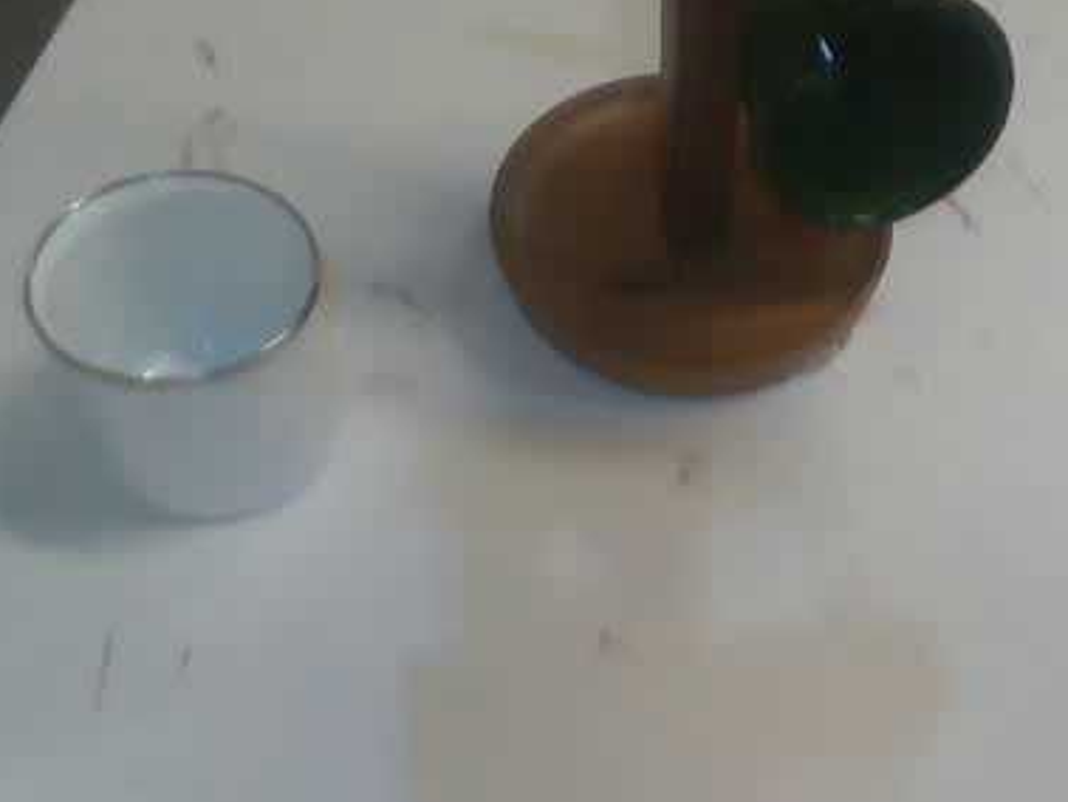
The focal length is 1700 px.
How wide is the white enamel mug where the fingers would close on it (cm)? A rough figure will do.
8
